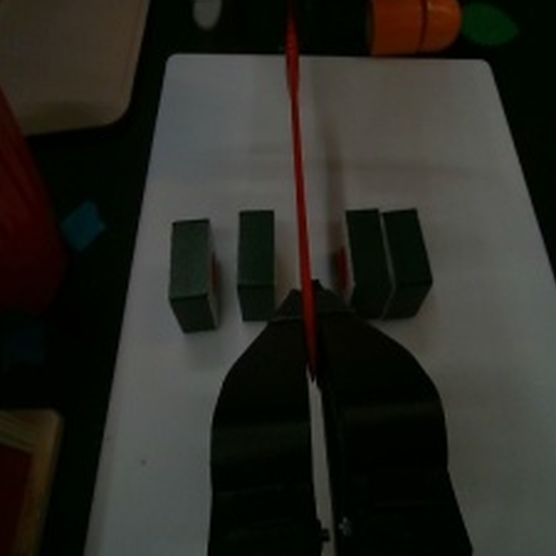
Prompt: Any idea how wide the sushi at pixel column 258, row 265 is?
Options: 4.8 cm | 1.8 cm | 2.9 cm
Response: 1.8 cm

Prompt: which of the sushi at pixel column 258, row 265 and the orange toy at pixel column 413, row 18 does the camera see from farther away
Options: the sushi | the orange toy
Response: the orange toy

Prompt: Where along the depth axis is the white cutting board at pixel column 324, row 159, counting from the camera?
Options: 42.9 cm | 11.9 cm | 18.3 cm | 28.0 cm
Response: 28.0 cm

